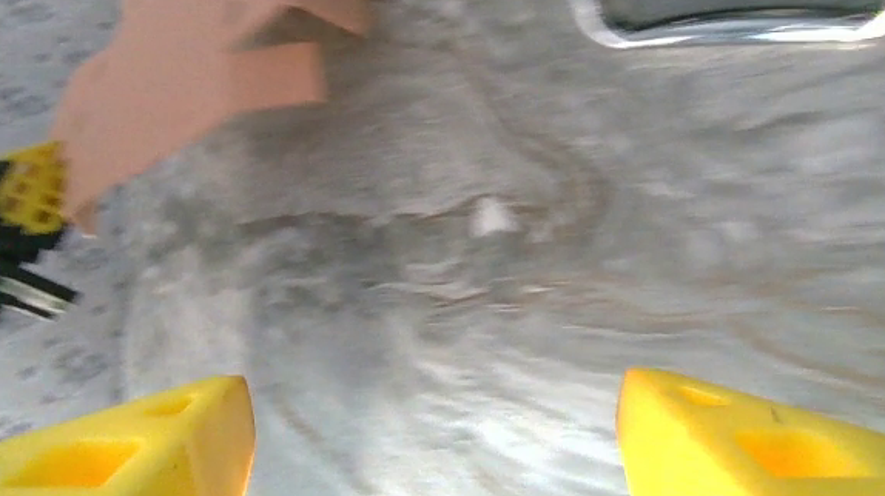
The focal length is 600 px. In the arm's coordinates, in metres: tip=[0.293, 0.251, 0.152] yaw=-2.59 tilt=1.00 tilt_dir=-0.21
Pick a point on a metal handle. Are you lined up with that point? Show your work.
Metal handle: pixel (737, 23)
Spot straight below the gripper: (772, 336)
Gap right in the picture ~ 0.005 m (as if seen from straight overhead; perspective puts the point's pixel left of the landing spot)
Gap up in the picture ~ 0.096 m
Picture right, in the arm's axes = (cos(yaw), sin(yaw)) = (cos(-2.59), sin(-2.59)) = (-0.852, -0.524)
Picture up, in the arm's axes = (-sin(yaw), cos(yaw)) = (0.524, -0.852)
Move = gap right * picture right + gap up * picture up = 0.005 * (-0.852, -0.524) + 0.096 * (0.524, -0.852) = (0.046, -0.084) m
New position = tip + move = (0.293, 0.251) + (0.046, -0.084) = (0.339, 0.167) m
Distance to move = sqrt(0.046**2 + (-0.084)**2) = 0.096 m
Lined up (within 0.02 m)? 0.096 >= 0.02, so no
